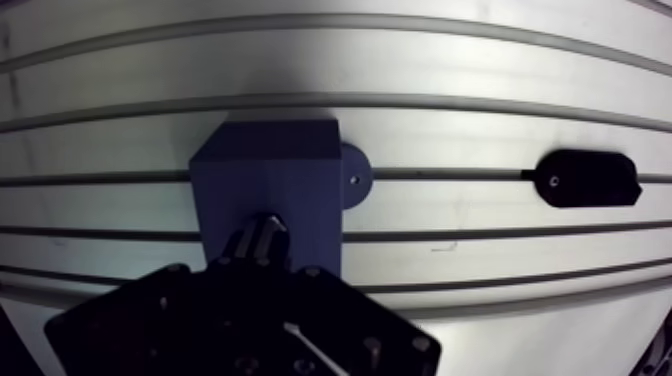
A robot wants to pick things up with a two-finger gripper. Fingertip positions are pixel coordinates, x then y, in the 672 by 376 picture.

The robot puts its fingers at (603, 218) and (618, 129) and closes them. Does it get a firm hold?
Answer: Yes

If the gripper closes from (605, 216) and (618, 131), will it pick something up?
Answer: Yes

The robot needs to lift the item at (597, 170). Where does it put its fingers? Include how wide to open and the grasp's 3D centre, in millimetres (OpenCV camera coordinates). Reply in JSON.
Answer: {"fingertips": [[576, 218], [601, 135]], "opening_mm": 71, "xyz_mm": [200, -15, 249]}

